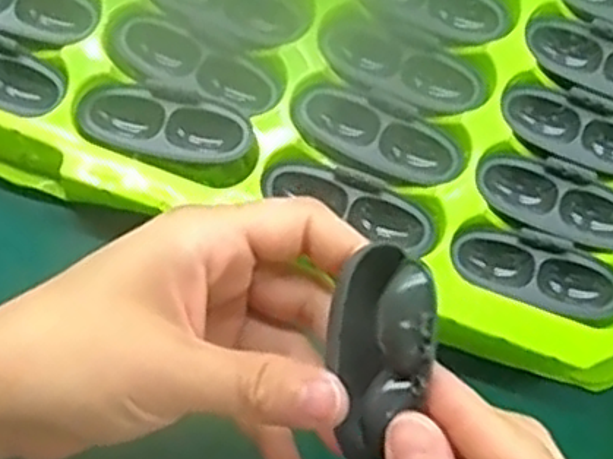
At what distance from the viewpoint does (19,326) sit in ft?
0.834

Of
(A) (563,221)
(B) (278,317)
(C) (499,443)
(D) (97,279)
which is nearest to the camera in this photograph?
(C) (499,443)

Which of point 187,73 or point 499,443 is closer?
point 499,443

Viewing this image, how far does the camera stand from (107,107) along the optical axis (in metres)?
0.339

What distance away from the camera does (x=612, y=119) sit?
349mm

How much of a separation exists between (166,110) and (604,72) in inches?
6.93

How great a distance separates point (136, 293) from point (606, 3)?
0.762ft

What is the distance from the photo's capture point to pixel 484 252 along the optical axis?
1.109 ft

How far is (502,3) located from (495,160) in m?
0.066

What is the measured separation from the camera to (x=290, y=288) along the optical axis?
0.280 metres

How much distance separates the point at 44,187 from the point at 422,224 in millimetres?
147

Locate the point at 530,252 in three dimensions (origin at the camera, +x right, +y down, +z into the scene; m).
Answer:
(0.086, 0.009, 0.337)

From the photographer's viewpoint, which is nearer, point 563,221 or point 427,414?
point 427,414

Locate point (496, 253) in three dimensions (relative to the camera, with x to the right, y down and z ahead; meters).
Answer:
(0.073, 0.009, 0.338)

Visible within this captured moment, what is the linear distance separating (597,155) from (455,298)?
0.086 metres

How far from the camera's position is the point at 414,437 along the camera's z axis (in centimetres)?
23.5

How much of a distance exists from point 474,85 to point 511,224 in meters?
0.058

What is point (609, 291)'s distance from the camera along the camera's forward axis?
0.333 m

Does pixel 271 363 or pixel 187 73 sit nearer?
pixel 271 363

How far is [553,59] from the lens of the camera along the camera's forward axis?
0.354 m

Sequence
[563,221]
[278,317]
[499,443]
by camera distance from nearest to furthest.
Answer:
[499,443] < [278,317] < [563,221]

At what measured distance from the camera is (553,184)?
1.123 ft

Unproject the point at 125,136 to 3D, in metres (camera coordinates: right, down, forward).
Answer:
(-0.069, -0.035, 0.336)
